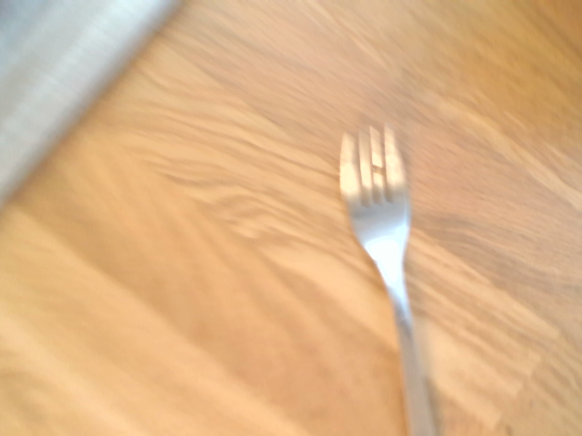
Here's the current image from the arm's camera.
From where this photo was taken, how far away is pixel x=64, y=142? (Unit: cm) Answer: About 25.6 cm.
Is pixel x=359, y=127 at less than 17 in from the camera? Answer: yes
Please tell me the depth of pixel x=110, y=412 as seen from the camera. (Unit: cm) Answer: 24.6 cm.
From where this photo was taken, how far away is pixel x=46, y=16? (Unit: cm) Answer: The camera is 25.4 cm from pixel x=46, y=16.
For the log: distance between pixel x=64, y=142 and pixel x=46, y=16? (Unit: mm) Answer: That's roughly 57 mm.
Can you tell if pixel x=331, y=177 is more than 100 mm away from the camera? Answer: yes
